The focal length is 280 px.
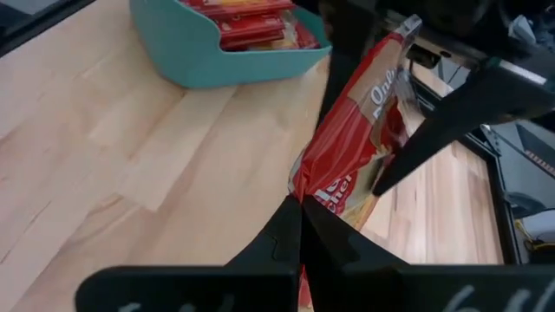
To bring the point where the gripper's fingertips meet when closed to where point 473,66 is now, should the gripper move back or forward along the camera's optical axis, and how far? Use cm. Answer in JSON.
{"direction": "forward", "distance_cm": 2.3}

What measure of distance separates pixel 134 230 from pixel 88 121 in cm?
11.5

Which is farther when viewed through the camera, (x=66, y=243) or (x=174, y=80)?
(x=174, y=80)

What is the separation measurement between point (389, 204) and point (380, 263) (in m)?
0.377

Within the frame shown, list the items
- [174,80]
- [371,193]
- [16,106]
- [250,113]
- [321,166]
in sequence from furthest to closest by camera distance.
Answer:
[250,113] → [174,80] → [16,106] → [371,193] → [321,166]

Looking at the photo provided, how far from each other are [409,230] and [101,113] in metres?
0.411

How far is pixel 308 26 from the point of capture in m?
0.433

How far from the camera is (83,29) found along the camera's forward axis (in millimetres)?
306

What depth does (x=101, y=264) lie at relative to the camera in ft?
0.727

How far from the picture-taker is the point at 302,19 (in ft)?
1.433

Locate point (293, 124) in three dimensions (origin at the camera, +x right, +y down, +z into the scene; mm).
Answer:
(24, -46, 387)

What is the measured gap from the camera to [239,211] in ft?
0.968

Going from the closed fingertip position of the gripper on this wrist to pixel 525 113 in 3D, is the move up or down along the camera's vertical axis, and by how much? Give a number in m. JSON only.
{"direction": "up", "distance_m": 0.037}

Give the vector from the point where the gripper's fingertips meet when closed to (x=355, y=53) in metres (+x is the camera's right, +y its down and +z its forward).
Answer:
(0.028, -0.070, 0.028)

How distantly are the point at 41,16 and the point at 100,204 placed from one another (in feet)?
0.707

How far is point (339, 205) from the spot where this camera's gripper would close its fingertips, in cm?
2.3

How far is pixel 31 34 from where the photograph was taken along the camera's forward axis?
277 millimetres

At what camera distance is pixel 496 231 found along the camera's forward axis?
1.633 feet

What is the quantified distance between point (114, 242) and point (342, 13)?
23.9 centimetres

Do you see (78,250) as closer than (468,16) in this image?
No

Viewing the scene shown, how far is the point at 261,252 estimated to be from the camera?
0.204 feet

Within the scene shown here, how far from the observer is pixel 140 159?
0.893 feet

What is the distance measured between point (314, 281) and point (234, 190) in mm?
229

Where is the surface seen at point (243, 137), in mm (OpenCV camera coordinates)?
(-40, -24, 339)

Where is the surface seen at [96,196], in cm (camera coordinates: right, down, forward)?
(-15.6, 3.4, 24.1)

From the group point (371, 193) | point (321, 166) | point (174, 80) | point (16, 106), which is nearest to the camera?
point (321, 166)
